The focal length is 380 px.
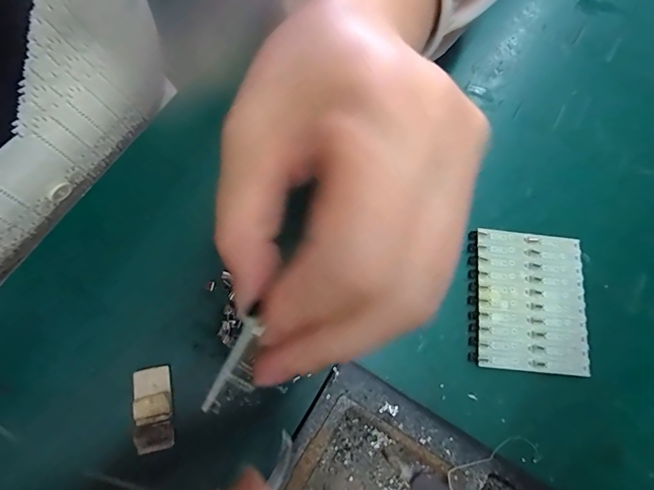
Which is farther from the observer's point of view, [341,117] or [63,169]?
[63,169]

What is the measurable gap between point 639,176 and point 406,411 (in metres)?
0.22

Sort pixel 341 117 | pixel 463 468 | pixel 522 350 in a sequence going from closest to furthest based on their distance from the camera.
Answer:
pixel 341 117 → pixel 463 468 → pixel 522 350

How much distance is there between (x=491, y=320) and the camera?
0.21 meters

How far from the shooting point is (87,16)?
0.20m

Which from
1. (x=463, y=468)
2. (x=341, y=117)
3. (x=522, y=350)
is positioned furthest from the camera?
(x=522, y=350)

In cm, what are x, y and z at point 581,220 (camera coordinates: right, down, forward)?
(15.8, -1.5, 23.5)

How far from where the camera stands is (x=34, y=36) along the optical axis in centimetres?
18.7

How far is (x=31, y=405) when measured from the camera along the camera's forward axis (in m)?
0.20

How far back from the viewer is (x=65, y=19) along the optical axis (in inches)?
7.51

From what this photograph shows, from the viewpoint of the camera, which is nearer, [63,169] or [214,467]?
[214,467]

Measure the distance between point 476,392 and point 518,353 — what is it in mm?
32

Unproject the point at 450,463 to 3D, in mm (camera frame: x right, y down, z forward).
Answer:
(62, 110, 189)

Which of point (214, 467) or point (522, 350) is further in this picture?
point (522, 350)

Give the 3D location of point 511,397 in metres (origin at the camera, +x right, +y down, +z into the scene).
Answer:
(0.103, 0.085, 0.211)

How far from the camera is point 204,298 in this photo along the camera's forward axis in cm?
20.9

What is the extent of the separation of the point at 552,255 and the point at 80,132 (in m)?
0.29

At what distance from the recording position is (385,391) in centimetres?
19.7

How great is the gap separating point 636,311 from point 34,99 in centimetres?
36.5

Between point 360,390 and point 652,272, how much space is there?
198 millimetres

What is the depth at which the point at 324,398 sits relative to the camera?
193 millimetres

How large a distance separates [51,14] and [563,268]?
12.15 inches

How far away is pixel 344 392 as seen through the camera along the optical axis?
19.4cm
